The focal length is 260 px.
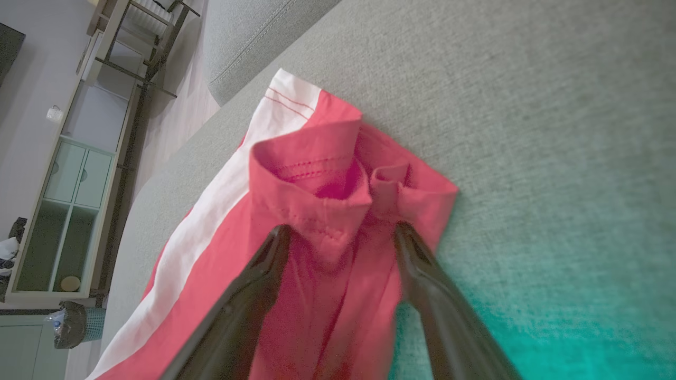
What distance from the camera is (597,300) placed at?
0.199ft

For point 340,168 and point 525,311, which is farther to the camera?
point 340,168

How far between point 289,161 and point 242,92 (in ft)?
0.643

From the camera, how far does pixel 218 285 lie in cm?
14.0

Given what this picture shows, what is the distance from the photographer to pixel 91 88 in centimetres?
183.1

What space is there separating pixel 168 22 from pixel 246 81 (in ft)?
9.959

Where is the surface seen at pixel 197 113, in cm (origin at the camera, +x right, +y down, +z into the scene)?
(-77.0, -53.7, 140.4)

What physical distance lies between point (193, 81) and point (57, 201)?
1127mm

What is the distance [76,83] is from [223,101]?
2259mm

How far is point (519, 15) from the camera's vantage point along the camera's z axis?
9.0 centimetres

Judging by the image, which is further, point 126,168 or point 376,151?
point 126,168

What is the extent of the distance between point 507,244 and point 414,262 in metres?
0.027

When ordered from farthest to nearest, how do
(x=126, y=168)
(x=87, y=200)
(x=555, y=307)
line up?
1. (x=126, y=168)
2. (x=87, y=200)
3. (x=555, y=307)

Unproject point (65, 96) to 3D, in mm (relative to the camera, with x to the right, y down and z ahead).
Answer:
(-2140, -901, 1928)

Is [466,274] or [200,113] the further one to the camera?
[200,113]

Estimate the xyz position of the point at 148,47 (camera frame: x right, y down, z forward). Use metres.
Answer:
(-1.763, -1.528, 2.335)

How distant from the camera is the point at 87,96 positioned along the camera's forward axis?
1802mm

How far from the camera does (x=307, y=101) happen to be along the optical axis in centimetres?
13.5

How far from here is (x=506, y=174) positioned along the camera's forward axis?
0.080m

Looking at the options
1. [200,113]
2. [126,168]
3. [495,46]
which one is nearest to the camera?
[495,46]

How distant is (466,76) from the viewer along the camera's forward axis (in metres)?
0.097

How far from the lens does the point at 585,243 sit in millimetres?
65

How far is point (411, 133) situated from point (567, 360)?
8.6cm
